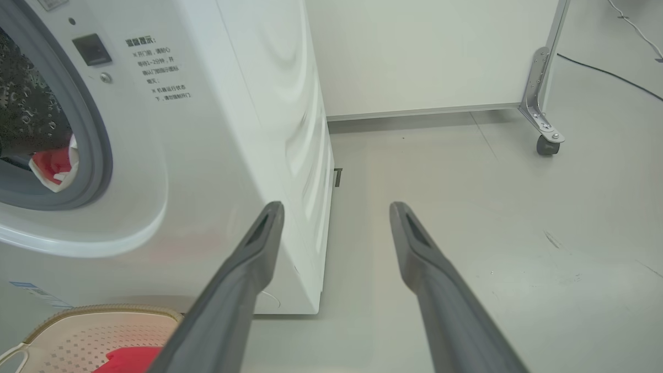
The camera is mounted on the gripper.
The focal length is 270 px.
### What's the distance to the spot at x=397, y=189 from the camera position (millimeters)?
739 mm

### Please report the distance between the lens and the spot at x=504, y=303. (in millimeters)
473 mm

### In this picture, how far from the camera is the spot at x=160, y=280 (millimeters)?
407 mm

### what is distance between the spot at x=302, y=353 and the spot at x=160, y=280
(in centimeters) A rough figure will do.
27 cm

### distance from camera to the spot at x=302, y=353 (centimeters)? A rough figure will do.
45 cm

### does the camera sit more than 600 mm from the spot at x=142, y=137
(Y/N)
N

